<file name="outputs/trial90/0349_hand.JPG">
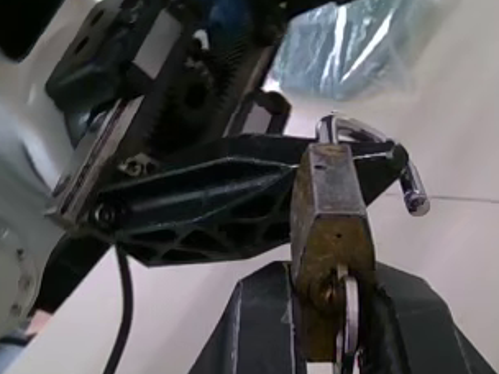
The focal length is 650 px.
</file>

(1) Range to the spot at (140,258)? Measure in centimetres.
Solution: 14.5
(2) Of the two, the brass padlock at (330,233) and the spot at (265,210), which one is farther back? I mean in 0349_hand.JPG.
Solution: spot at (265,210)
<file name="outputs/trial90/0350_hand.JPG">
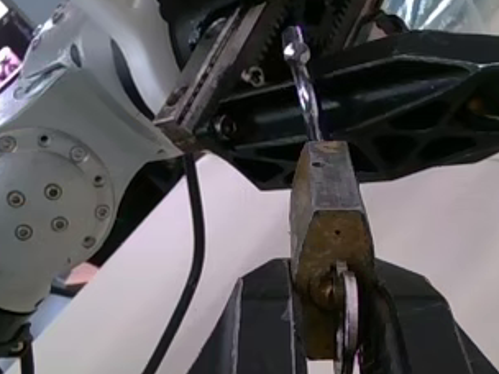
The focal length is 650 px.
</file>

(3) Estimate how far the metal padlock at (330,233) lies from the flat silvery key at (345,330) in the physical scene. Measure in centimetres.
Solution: 1.3
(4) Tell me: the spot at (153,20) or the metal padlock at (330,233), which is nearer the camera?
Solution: metal padlock at (330,233)
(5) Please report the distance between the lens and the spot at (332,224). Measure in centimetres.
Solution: 8.5
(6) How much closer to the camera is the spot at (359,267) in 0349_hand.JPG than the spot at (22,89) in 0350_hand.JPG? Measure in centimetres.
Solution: 12.8
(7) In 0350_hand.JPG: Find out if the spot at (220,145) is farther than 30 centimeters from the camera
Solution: no
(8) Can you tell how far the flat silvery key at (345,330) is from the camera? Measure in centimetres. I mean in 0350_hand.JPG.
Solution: 8.1
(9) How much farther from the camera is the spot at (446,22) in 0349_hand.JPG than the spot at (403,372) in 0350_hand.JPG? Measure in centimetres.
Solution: 46.5
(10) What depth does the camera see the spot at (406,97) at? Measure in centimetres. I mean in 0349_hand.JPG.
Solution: 49.3
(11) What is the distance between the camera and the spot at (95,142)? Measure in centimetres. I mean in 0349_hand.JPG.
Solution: 14.9
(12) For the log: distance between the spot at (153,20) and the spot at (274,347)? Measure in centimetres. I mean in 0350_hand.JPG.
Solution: 10.6
